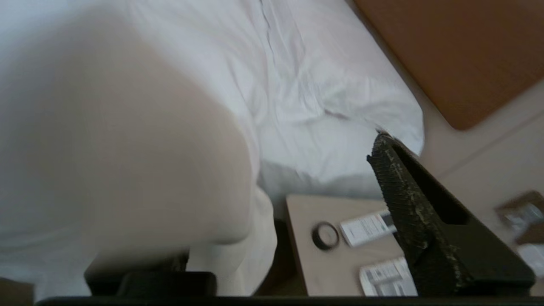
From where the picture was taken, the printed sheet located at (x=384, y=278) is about five hundred thirty-five millimetres away.
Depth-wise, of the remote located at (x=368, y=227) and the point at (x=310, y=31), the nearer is the remote located at (x=368, y=227).
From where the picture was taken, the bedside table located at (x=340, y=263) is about five hundred thirty-four millimetres away.
